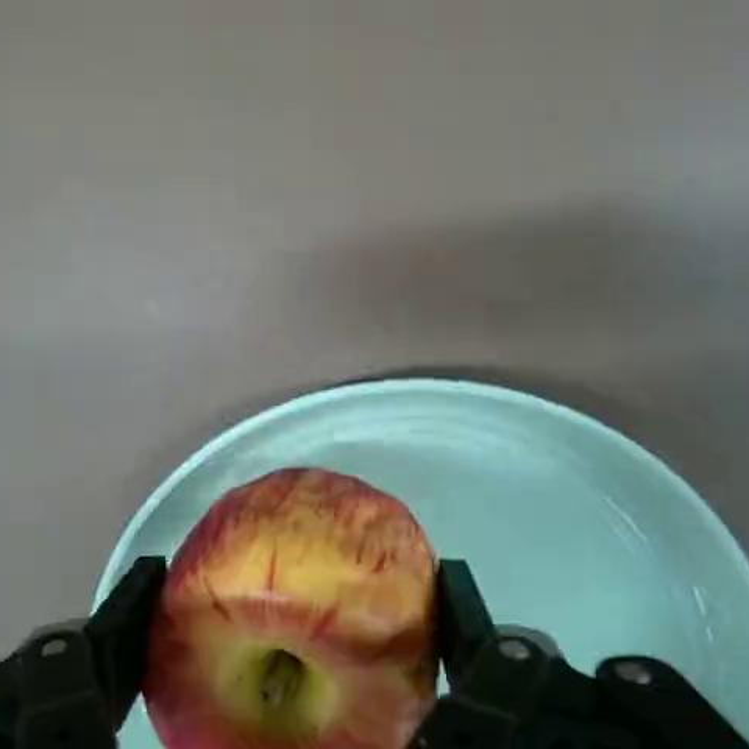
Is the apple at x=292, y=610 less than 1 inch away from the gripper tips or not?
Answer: No.
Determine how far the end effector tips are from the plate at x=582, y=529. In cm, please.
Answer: 8.2
